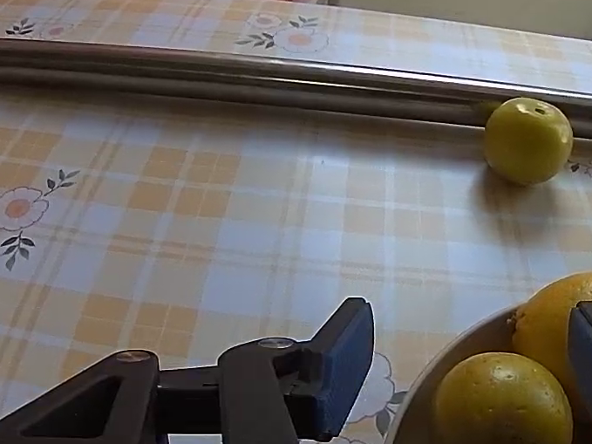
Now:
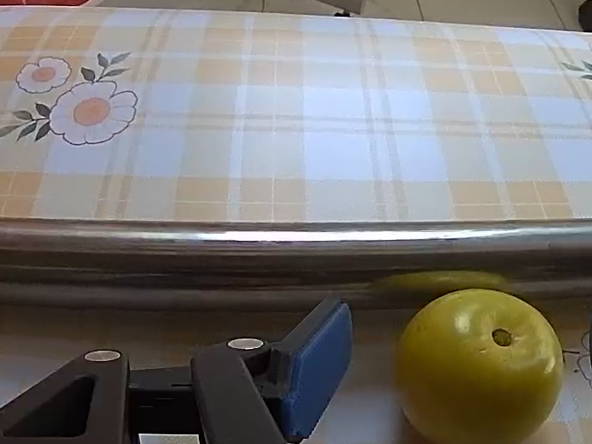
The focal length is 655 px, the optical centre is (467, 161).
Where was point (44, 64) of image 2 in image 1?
[263, 17]
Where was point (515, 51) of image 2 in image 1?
[561, 42]
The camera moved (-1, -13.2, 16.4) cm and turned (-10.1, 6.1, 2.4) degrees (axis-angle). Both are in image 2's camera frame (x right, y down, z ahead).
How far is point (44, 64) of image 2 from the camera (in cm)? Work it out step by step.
Same point in image 1: (263, 17)
Lens distortion: too large to triangulate
Estimated depth ≈ 25.3 cm
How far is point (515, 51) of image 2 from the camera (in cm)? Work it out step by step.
Same point in image 1: (561, 42)
Lens distortion: small
Without the rotation = (561, 42) rotated by (10.1, -6.1, -2.4) degrees = (486, -83)
Disparity in y = -83 - 51 = -134 px
Pixels from centre = -83 - 161 = -244 px
Depth = (focal length * move down - pixels from centre * move ahead) / disparity = (655 * (-13.2) - (-244) * 16.4) / (-134) = (-8646 - (-4001.6)) / (-134) = -4644.4 / (-134) = 34.7 cm
